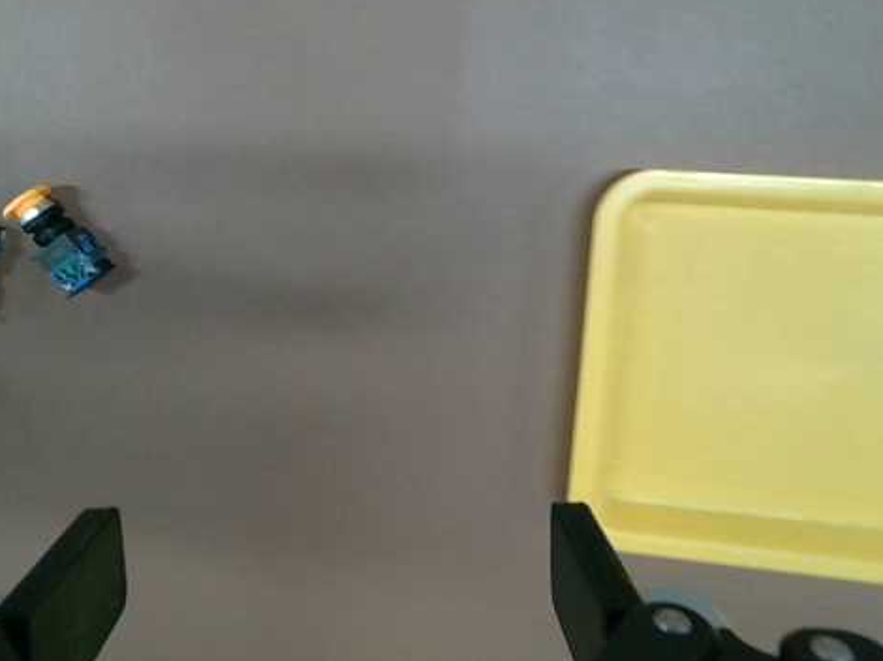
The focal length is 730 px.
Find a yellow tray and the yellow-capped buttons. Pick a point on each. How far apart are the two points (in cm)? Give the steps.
Yellow tray: pixel (795, 384), depth: about 48.5 cm
Yellow-capped buttons: pixel (59, 248), depth: about 52.3 cm
Gap in the image plane: about 51.9 cm
Depth gap = 52.3 - 48.5 = 3.8 cm
Total distance = sqrt(gap in the image plane^2 + depth gap^2) = sqrt(51.9^2 + 3.8^2) = 52.0 cm
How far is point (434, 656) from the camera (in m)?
0.569
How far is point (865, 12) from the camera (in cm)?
43.7
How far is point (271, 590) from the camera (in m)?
0.582
